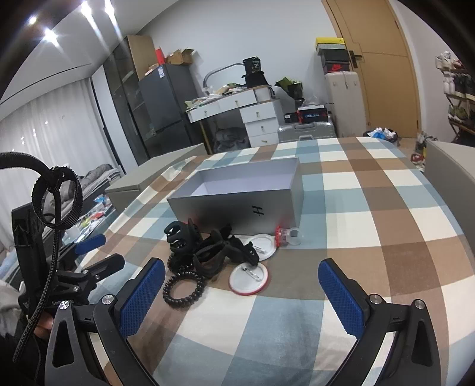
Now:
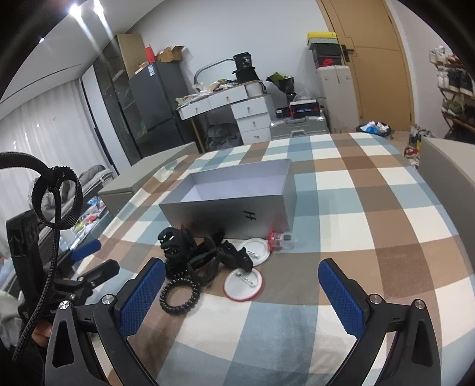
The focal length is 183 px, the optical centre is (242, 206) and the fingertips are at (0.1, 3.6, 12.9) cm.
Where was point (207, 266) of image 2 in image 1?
[213, 260]
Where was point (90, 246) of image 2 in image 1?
[95, 240]
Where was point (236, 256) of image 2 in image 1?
[243, 251]
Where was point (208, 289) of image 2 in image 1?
[213, 282]
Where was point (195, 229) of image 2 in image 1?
[202, 224]
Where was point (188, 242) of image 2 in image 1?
[194, 236]
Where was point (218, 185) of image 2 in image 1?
[227, 182]
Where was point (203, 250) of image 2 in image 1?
[210, 243]
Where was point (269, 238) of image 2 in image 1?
[276, 234]
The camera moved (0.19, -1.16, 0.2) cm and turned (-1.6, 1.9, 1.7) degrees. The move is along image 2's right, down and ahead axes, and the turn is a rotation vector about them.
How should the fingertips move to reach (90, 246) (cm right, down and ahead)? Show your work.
Same point in image 1: (95, 240)
Lens distortion: too large to triangulate
Depth by eye ≈ 19.9 cm
Right of the camera ≈ -22.8 cm
Down from the camera ≈ 6.0 cm
From the fingertips = (right, down, depth) - fingertips = (-22.8, 6.0, 19.9) - (0.1, 3.6, 12.9) = (-22.9, 2.4, 7.0) cm
Would closing now pinch that exact spot? no
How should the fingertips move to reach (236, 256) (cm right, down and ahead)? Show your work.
Same point in image 1: (243, 251)
Lens distortion: too large to triangulate
Depth by eye ≈ 18.3 cm
Right of the camera ≈ -0.6 cm
Down from the camera ≈ 5.2 cm
From the fingertips = (right, down, depth) - fingertips = (-0.6, 5.2, 18.3) - (0.1, 3.6, 12.9) = (-0.7, 1.6, 5.4) cm
Would closing now pinch that exact spot? no
